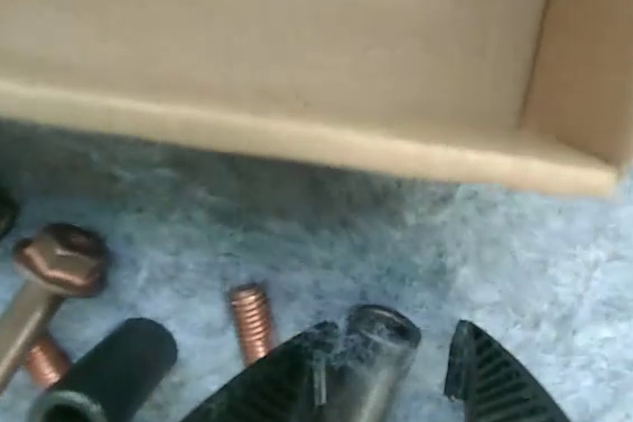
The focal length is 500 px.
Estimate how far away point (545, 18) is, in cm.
10.5
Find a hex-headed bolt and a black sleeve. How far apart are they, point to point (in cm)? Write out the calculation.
Hex-headed bolt: at (50, 269), depth ≈ 11.2 cm
Black sleeve: at (364, 377), depth ≈ 11.1 cm
Gap in the image plane ≈ 7.3 cm
Depth gap = 11.2 - 11.1 = 0.1 cm
Total distance = √(gap in the image plane² + depth gap²) = √(7.3² + 0.1²) = 7.3 cm
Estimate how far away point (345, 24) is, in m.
0.107
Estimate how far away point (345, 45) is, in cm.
10.9
